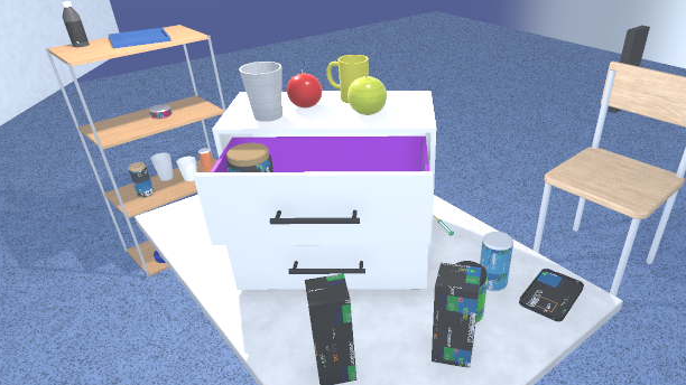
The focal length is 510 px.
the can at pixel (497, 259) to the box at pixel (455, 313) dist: 0.235 m
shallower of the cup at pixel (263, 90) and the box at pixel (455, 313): the box
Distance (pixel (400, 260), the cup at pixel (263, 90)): 0.442 m
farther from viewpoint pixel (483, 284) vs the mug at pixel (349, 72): the mug at pixel (349, 72)
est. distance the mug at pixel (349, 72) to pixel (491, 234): 0.466 m
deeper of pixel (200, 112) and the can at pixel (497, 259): pixel (200, 112)
